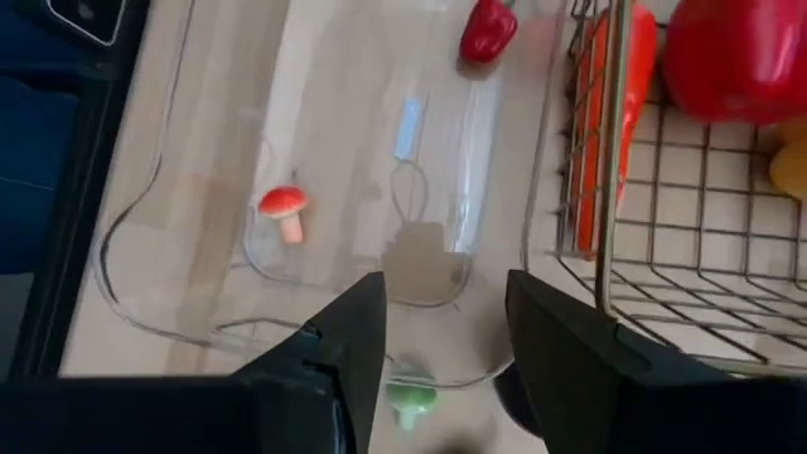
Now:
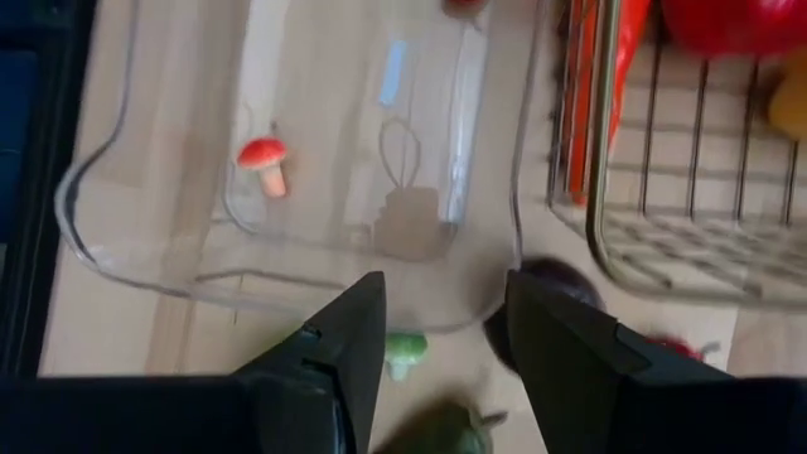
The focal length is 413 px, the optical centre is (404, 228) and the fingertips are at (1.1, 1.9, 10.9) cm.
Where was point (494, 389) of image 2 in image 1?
[503, 444]
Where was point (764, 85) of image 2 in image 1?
[765, 149]
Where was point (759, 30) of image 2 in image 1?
[757, 102]
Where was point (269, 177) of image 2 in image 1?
[288, 224]
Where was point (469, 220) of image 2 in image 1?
[479, 267]
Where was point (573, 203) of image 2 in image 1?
[582, 259]
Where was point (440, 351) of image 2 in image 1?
[449, 402]
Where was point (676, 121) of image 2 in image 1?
[681, 182]
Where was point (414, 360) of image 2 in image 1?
[423, 409]
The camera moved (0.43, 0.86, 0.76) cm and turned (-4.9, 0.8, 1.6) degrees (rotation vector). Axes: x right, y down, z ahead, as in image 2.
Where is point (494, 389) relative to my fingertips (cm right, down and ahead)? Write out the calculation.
Same point in image 1: (503, 444)
Lens distortion: small
Corrected for the turn = (503, 444) rotated by (4.9, -0.8, -1.6) degrees = (498, 398)
Disparity in y = 398 - 389 = 9 px, too small to triangulate
Depth: about 25.1 cm
Right of the camera = (x - centre x) * depth / focal length = (494 - 404) * 25.1 / 413 = 5.5 cm
Down from the camera = (y - centre y) * depth / focal length = (389 - 228) * 25.1 / 413 = 9.8 cm
Offset = (right, down, depth) - fingertips = (5.5, 9.8, 25.1) - (1.1, 1.9, 10.9) = (4.4, 7.9, 14.2) cm
Is that point where the fingertips would close? no
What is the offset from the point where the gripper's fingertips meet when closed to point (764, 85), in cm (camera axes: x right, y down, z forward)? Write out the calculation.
Same point in image 1: (765, 149)
Lens distortion: small
Corrected for the turn = (765, 149) rotated by (4.9, -0.8, -1.6) degrees = (760, 103)
Disparity in y = 103 - 85 = 18 px
Pixels from centre = 103 - 228 = -125 px
Depth = (focal length * move down - pixels from centre * move ahead) / disparity = (413 * 0.86 - (-125) * 0.76) / 18 = (355.18 - (-95)) / 18 = 450.18 / 18 = 25.0 cm
Right of the camera: about 22.1 cm
Down from the camera: about -8.8 cm
Offset = (right, down, depth) - fingertips = (22.1, -8.8, 25.0) - (1.1, 1.9, 10.9) = (21.0, -10.7, 14.1) cm
Is that point where the fingertips would close? no
